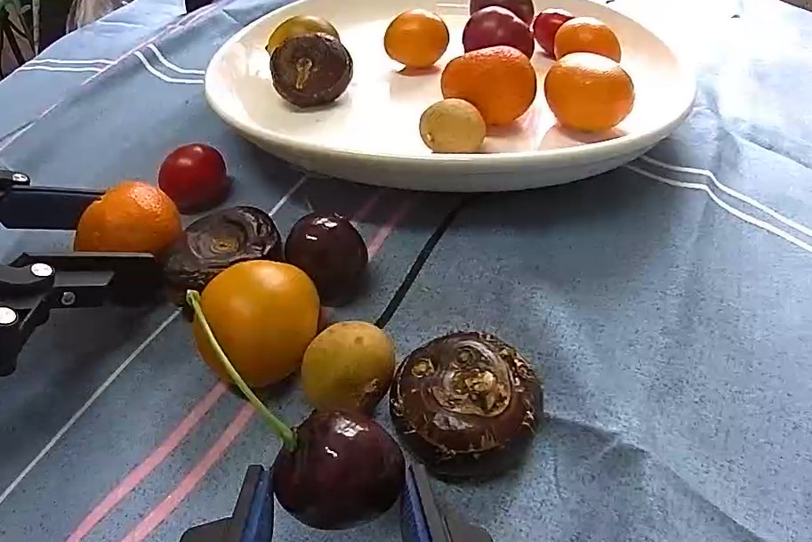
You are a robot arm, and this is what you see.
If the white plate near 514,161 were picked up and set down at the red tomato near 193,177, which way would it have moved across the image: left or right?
left
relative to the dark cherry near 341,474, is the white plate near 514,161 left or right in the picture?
right
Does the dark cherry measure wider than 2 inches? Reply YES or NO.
NO
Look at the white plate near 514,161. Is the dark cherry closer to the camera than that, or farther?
closer
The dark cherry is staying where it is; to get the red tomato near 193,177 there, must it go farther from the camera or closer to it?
closer
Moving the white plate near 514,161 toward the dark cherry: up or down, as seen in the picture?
down
